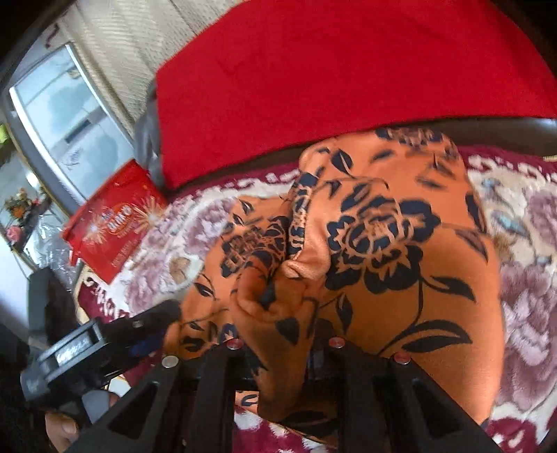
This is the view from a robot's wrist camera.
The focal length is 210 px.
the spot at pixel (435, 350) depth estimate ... 7 cm.
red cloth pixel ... (331, 70)
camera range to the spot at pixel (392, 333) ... 9 cm.
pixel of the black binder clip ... Not in the image.
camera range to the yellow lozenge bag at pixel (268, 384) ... Not in the image.
